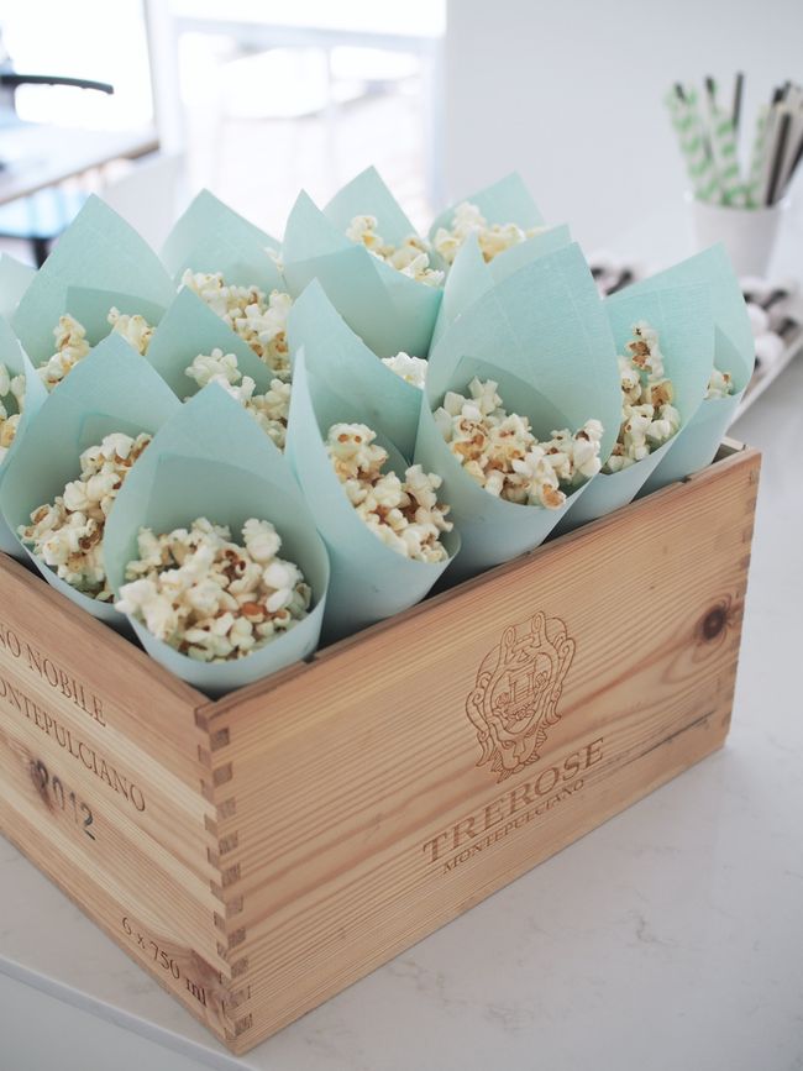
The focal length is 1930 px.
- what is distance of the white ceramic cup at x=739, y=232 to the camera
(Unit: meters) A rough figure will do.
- 1.78 meters from the camera.
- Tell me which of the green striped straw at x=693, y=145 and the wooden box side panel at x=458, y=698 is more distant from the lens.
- The green striped straw is farther.
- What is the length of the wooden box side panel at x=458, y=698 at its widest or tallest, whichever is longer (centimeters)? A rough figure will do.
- It measures roughly 35 centimeters.
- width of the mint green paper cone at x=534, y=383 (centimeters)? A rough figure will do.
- Maybe 10 centimeters.
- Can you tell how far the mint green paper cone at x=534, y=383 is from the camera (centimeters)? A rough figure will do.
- Depth: 98 centimeters.
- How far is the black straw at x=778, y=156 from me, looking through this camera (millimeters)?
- That's 1736 millimeters.
